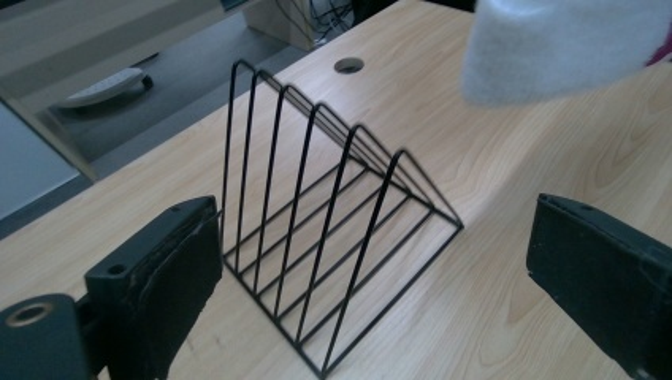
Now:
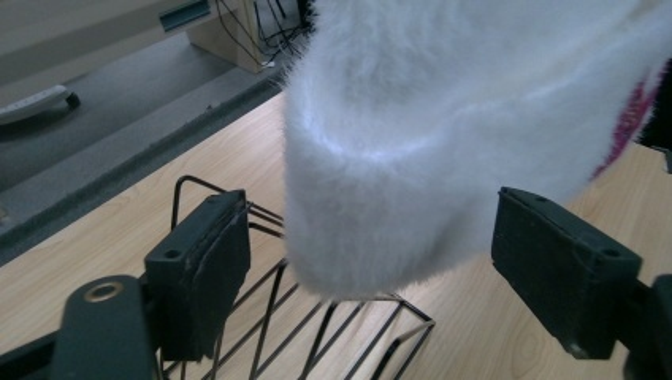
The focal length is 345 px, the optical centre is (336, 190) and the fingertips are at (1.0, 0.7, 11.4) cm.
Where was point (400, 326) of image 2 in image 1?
[429, 229]
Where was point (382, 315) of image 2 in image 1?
[413, 220]
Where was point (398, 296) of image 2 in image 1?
[430, 204]
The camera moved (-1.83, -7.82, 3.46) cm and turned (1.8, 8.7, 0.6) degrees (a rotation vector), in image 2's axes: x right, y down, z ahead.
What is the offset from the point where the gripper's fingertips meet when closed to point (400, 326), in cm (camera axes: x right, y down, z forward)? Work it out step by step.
Match in image 1: (429, 229)
Lens distortion: small
Without the rotation = (429, 229) rotated by (-1.8, -8.7, -0.6) degrees = (375, 238)
Shift in y = 238 - 326 = -88 px
Pixels from centre = 238 - 190 = 48 px
Depth = (focal length · move down - pixels from centre · move ahead) / shift = (345 · (-7.82) - 48 · 3.46) / (-88) = (-2697.9 - 166.08) / (-88) = -2863.98 / (-88) = 32.5 cm
Right of the camera ≈ 6.1 cm
Down from the camera ≈ 13.0 cm
Offset = (right, down, depth) - fingertips = (6.1, 13.0, 32.5) - (1.0, 0.7, 11.4) = (5.1, 12.3, 21.1) cm
Between the fingers? no
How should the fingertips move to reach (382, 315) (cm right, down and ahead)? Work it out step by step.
Match in image 1: (413, 220)
Lens distortion: small
Without the rotation = (413, 220) rotated by (-1.8, -8.7, -0.6) degrees = (360, 230)
Shift in y = 230 - 315 = -85 px
Pixels from centre = 230 - 190 = 40 px
Depth = (focal length · move down - pixels from centre · move ahead) / shift = (345 · (-7.82) - 40 · 3.46) / (-85) = (-2697.9 - 138.4) / (-85) = -2836.3 / (-85) = 33.4 cm
Right of the camera = (x - centre x) · depth / focal length = (382 - 336) · 33.4 / 345 = 4.5 cm
Down from the camera = (y - centre y) · depth / focal length = (315 - 190) · 33.4 / 345 = 12.1 cm
Offset = (right, down, depth) - fingertips = (4.5, 12.1, 33.4) - (1.0, 0.7, 11.4) = (3.5, 11.4, 22.0) cm
Between the fingers? no
